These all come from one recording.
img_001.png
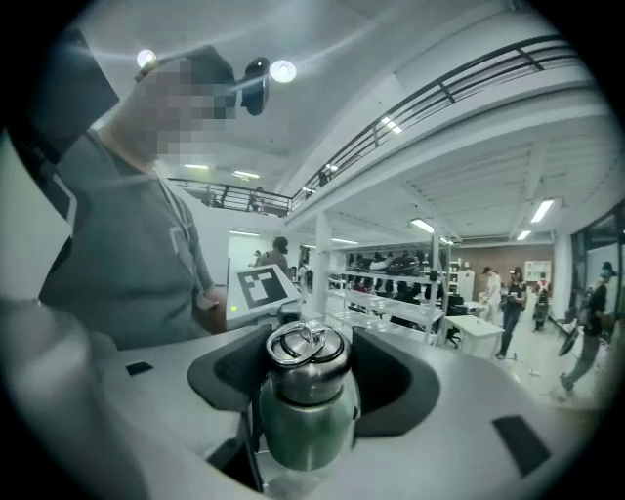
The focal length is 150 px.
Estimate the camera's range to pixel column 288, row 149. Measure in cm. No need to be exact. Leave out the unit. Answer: 412
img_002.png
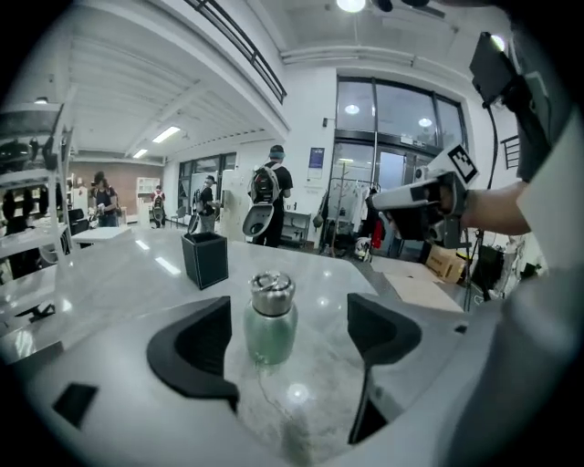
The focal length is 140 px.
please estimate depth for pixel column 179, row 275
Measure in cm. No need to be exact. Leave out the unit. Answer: 32
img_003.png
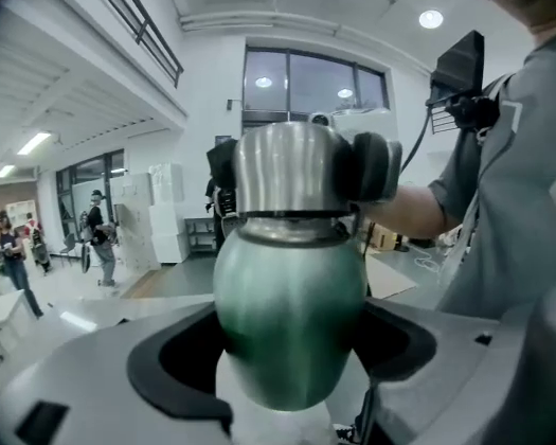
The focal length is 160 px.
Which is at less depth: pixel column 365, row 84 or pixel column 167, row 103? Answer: pixel column 167, row 103
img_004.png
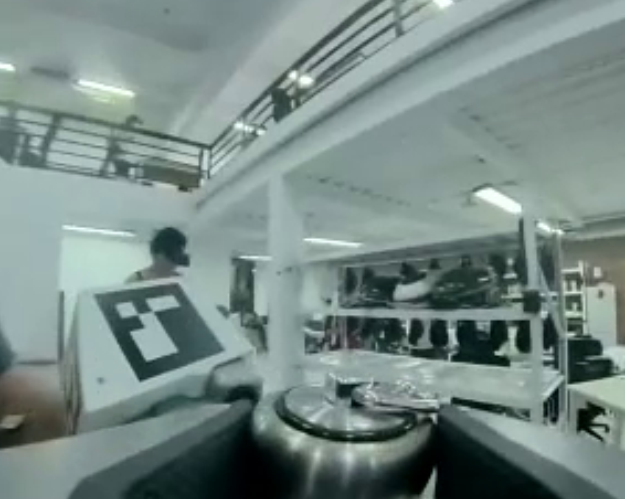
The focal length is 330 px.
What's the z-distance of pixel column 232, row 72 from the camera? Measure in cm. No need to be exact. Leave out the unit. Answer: 498
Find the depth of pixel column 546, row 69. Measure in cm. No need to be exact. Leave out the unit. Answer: 134
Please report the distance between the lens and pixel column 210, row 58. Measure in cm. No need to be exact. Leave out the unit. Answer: 466
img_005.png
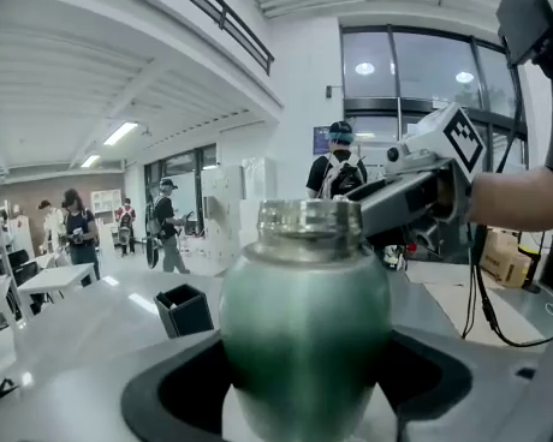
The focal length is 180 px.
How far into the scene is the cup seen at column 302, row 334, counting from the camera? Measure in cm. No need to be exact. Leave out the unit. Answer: 8
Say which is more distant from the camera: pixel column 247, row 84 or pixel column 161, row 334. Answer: pixel column 247, row 84
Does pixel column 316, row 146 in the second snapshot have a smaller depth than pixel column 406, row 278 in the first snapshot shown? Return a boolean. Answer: false
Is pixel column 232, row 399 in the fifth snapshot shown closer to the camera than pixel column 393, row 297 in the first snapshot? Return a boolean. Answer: true
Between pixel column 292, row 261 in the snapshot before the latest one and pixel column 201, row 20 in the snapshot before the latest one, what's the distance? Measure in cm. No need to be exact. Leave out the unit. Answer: 357
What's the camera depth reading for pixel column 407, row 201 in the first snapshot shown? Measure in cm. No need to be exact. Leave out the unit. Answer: 254
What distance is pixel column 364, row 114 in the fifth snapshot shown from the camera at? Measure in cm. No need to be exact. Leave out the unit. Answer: 264
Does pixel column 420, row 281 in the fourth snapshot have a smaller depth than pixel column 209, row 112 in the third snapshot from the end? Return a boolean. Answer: true
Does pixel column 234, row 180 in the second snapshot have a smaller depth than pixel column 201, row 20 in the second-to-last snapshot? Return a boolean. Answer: true
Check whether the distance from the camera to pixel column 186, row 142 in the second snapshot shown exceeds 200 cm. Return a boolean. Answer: true
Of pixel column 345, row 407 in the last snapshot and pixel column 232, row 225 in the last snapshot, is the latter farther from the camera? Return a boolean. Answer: true
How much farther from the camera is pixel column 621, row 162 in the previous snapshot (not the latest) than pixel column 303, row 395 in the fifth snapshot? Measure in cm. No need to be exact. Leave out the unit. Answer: 262
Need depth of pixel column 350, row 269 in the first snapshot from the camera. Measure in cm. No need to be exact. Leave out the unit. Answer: 235
